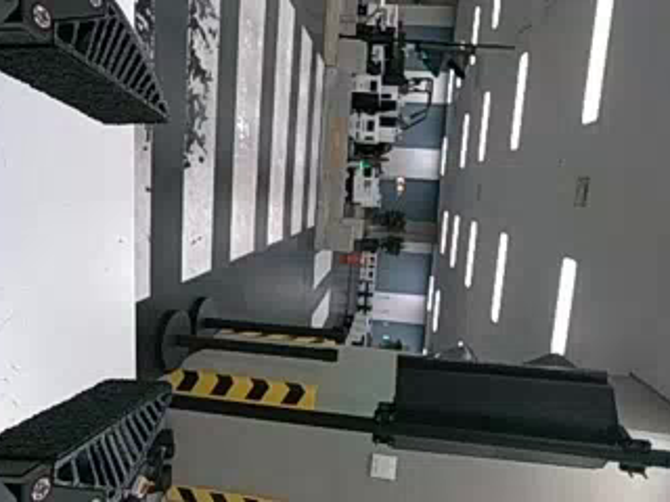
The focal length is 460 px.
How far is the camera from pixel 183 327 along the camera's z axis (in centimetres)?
245.6

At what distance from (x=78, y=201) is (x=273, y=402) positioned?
1960 millimetres

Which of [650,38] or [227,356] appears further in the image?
[650,38]

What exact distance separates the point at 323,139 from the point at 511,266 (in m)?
3.16

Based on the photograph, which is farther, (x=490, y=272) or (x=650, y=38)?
(x=490, y=272)

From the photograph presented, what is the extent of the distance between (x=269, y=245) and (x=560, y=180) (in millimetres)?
2874

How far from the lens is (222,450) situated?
2.38m

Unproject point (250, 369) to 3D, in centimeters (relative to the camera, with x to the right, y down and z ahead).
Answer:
(-46.5, 65.0, 250.1)

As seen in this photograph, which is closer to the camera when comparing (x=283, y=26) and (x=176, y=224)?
(x=176, y=224)

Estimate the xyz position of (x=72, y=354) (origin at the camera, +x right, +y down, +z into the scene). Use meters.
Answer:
(-0.309, 0.122, 0.534)

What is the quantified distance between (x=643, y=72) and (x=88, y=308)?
12.013 ft

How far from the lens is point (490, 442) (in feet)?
4.67

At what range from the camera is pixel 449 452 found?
63.86 inches

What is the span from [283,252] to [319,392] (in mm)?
2568

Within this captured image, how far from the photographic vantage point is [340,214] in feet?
24.33

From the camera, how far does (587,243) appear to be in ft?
12.03

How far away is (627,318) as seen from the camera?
2.95 m

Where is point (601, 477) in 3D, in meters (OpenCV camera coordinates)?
(1.267, 1.080, 2.136)

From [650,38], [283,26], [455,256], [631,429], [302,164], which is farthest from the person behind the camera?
[455,256]

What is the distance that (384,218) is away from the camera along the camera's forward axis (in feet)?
43.11

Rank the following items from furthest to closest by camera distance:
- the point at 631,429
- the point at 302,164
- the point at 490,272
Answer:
the point at 490,272, the point at 302,164, the point at 631,429

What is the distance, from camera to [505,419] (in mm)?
1486

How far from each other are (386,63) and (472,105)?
6.654 feet
